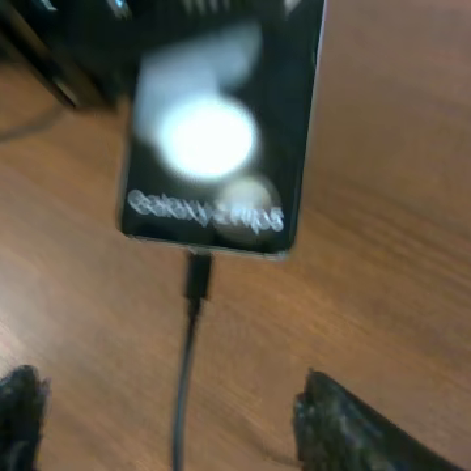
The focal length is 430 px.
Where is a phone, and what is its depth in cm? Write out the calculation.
Pixel: (211, 185)
Edges: (134, 107), (307, 130)
Apparent size = sqrt((307 - 134)^2 + (130 - 107)^2) = 175 px
True size: about 6.9 cm
Depth = focal length * true size / apparent size = 430 * 6.9 / 175 = 17.0 cm
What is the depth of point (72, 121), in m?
0.474
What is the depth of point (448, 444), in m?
0.289
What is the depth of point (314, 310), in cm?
34.1
